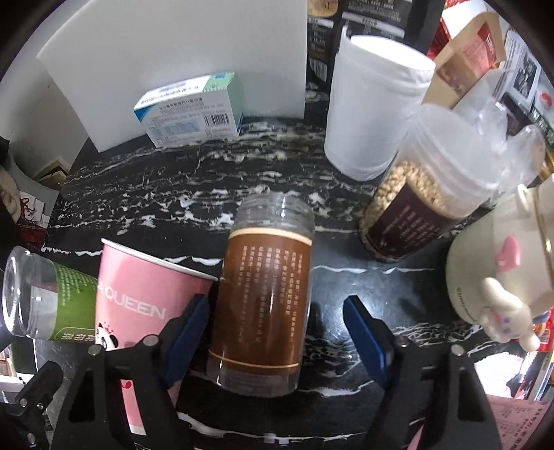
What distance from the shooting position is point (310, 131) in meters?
0.227

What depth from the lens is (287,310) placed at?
0.106 metres

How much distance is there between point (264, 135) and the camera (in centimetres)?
22.7

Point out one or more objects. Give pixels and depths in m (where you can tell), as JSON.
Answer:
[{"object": "brown jar", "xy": [265, 304], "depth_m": 0.104}, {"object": "bean jar", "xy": [414, 210], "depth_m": 0.098}, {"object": "pink paper cup", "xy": [145, 304], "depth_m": 0.091}, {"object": "white tub", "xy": [377, 107], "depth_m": 0.119}, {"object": "cream kettle", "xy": [498, 273]}, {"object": "clear green-labelled cup", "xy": [45, 297]}]

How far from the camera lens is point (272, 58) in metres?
0.158

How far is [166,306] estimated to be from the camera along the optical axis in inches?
3.80

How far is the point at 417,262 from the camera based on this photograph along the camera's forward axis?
0.165 meters

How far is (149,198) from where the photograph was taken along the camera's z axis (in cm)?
20.7

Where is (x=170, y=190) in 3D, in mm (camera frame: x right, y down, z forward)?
(-114, -52, 209)

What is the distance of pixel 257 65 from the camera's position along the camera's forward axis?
16.8 centimetres

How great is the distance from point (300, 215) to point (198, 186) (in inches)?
5.20

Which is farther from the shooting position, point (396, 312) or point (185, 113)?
point (185, 113)

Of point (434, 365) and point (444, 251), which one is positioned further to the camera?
point (444, 251)

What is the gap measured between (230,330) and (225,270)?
3.6 cm

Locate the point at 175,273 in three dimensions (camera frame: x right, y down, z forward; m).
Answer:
(-0.051, 0.018, 0.099)

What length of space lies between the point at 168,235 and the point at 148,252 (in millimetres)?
28

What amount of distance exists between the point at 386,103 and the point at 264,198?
0.111m

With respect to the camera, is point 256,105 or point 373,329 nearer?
point 373,329
